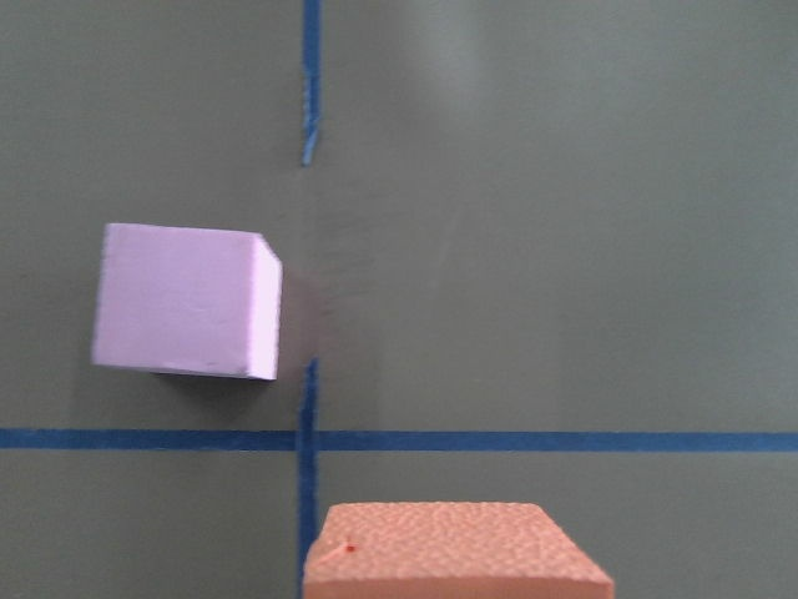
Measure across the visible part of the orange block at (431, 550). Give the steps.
True span ≈ 4.8 cm
Opposite edges: (311, 550), (579, 550)
Span in the image = 579 − 311 = 268 px
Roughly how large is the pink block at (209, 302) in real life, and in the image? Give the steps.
True span ≈ 7.8 cm
Opposite edges: (99, 294), (278, 307)
Span in the image = √((278 − 99)² + (307 − 294)²) = 179 px
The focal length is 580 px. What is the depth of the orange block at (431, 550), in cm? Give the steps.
Distance = focal length × true span ÷ span in the image = 580 × 4.8 ÷ 268 = 10.4 cm
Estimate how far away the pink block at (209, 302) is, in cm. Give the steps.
Distance = focal length × true span ÷ span in the image = 580 × 7.8 ÷ 179 = 25.3 cm
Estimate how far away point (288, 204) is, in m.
0.31
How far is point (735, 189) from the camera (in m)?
0.32
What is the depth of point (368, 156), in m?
0.32
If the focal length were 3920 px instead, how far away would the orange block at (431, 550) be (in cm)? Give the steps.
Distance = focal length × true span ÷ span in the image = 3920 × 4.8 ÷ 268 = 70.2 cm
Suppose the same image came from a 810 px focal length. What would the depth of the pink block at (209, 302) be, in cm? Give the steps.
Distance = focal length × true span ÷ span in the image = 810 × 7.8 ÷ 179 = 35.3 cm
